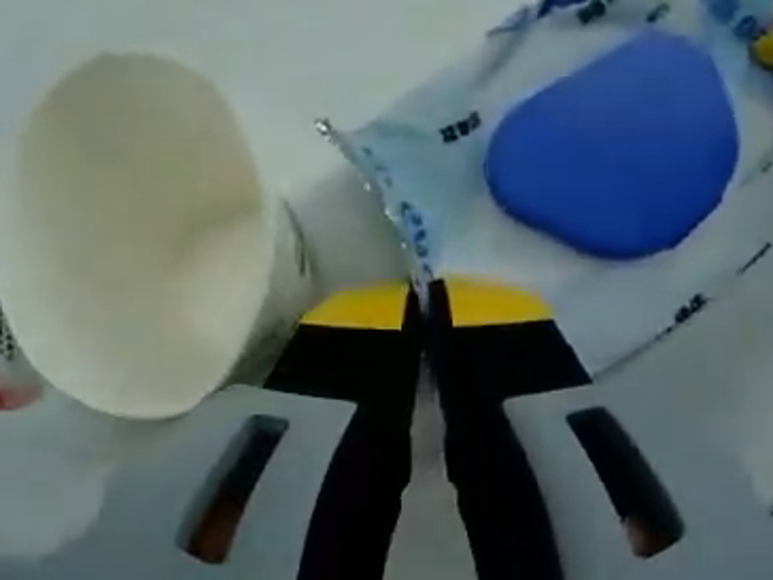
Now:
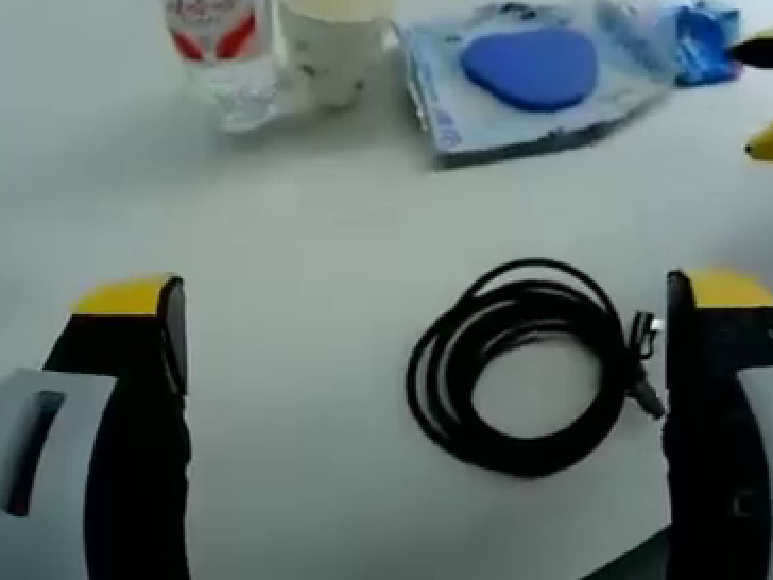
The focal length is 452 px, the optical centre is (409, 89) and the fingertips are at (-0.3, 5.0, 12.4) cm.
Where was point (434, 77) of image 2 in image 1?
[431, 238]
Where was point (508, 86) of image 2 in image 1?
[585, 214]
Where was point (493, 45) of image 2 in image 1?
[543, 117]
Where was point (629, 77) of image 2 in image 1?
[772, 110]
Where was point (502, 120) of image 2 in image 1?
[580, 299]
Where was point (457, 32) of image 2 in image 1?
[466, 106]
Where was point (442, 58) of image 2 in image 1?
[444, 184]
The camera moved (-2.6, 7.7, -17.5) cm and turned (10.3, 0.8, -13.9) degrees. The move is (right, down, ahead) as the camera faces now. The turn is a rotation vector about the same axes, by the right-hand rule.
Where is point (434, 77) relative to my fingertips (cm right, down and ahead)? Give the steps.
In image 1: (431, 238)
Lens distortion: small
With the camera's turn undone = (431, 238) rotated by (-10.3, -0.8, 13.9) degrees = (376, 334)
Disparity in y = 334 − 77 = 257 px
Pixels from centre = 334 − 89 = 245 px
Depth = (focal length × move down − pixels from centre × move ahead) / disparity = (452 × 7.7 − 245 × (-17.5)) / 257 = (3480.4 − (-4287.5)) / 257 = 7767.9 / 257 = 30.2 cm
Right of the camera = (x − centre x) × depth / focal length = (434 − 409) × 30.2 / 452 = 1.7 cm
Down from the camera = (y − centre y) × depth / focal length = (77 − 89) × 30.2 / 452 = -0.8 cm
From the fingertips = (right, down, depth) − fingertips = (1.7, -0.8, 30.2) − (-0.3, 5.0, 12.4) = (2.0, -5.8, 17.8) cm
Is that point where the fingertips would close? no
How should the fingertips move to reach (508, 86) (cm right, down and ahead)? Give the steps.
In image 1: (585, 214)
Lens distortion: significant, but it mostly cancels in the depth
With the camera's turn undone = (585, 214) rotated by (-10.3, -0.8, 13.9) degrees = (543, 348)
Disparity in y = 348 − 86 = 262 px
Pixels from centre = 348 − 89 = 259 px
Depth = (focal length × move down − pixels from centre × move ahead) / disparity = (452 × 7.7 − 259 × (-17.5)) / 262 = (3480.4 − (-4532.5)) / 262 = 8012.9 / 262 = 30.6 cm
Right of the camera = (x − centre x) × depth / focal length = (508 − 409) × 30.6 / 452 = 6.7 cm
Down from the camera = (y − centre y) × depth / focal length = (86 − 89) × 30.6 / 452 = -0.2 cm
From the fingertips = (right, down, depth) − fingertips = (6.7, -0.2, 30.6) − (-0.3, 5.0, 12.4) = (7.0, -5.2, 18.2) cm
Is that point where the fingertips would close? no
